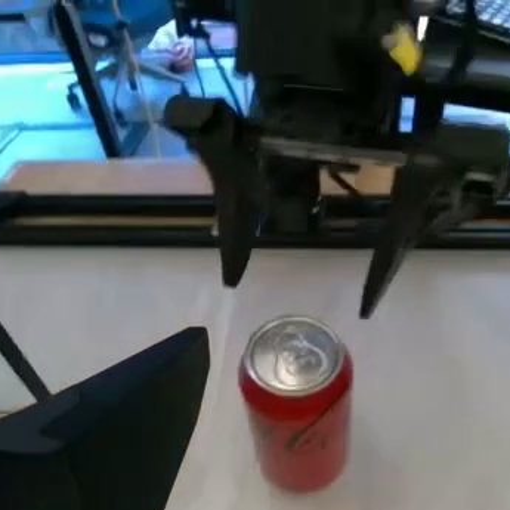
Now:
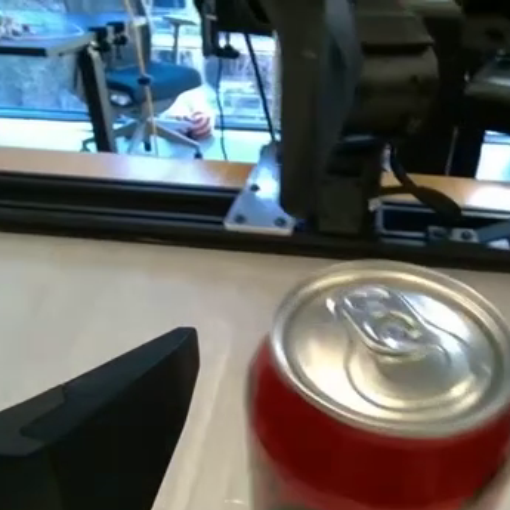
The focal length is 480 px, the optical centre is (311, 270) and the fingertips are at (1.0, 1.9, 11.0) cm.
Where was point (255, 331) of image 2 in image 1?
[243, 307]
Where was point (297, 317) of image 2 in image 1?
[256, 345]
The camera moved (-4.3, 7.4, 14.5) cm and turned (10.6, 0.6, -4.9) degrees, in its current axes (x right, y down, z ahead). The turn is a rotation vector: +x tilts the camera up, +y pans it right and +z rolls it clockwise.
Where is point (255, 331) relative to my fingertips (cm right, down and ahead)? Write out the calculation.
Same point in image 1: (243, 307)
Lens distortion: small
With the camera's turn undone = (243, 307) rotated by (-10.6, -0.6, 4.9) degrees = (229, 392)
Disparity in y = 392 - 331 = 61 px
Pixels from centre = 392 - 270 = 122 px
Depth = (focal length * move down - pixels from centre * move ahead) / disparity = (480 * 7.4 - 122 * 14.5) / 61 = (3552 - 1769) / 61 = 1783 / 61 = 29.2 cm
Right of the camera = (x - centre x) * depth / focal length = (255 - 311) * 29.2 / 480 = -3.4 cm
Down from the camera = (y - centre y) * depth / focal length = (331 - 270) * 29.2 / 480 = 3.7 cm
From the fingertips = (right, down, depth) - fingertips = (-3.4, 3.7, 29.2) - (1.0, 1.9, 11.0) = (-4.4, 1.8, 18.2) cm
Between the fingers? no
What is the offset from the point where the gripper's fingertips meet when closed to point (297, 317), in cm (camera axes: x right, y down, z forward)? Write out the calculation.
Same point in image 1: (256, 345)
Lens distortion: small
With the camera's turn undone = (256, 345) rotated by (-10.6, -0.6, 4.9) degrees = (238, 434)
Disparity in y = 434 - 317 = 117 px
Pixels from centre = 434 - 270 = 164 px
Depth = (focal length * move down - pixels from centre * move ahead) / disparity = (480 * 7.4 - 164 * 14.5) / 117 = (3552 - 2378) / 117 = 1174 / 117 = 10.0 cm
Right of the camera = (x - centre x) * depth / focal length = (297 - 311) * 10.0 / 480 = -0.3 cm
Down from the camera = (y - centre y) * depth / focal length = (317 - 270) * 10.0 / 480 = 1.0 cm
From the fingertips = (right, down, depth) - fingertips = (-0.3, 1.0, 10.0) - (1.0, 1.9, 11.0) = (-1.3, -0.9, -1.0) cm
Between the fingers? maybe
